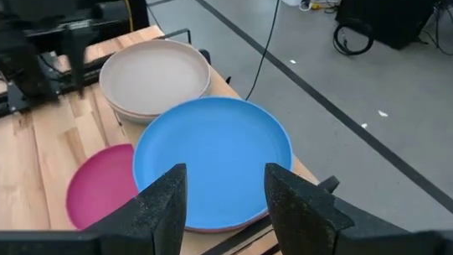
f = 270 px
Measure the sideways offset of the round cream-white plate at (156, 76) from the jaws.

Left by 10.0 centimeters

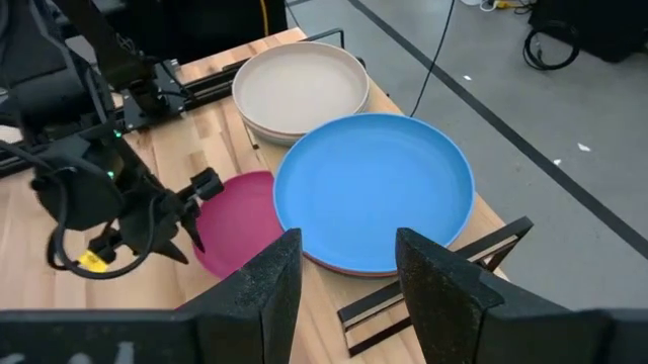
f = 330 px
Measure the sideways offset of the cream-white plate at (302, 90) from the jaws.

Left by 4.0 centimeters

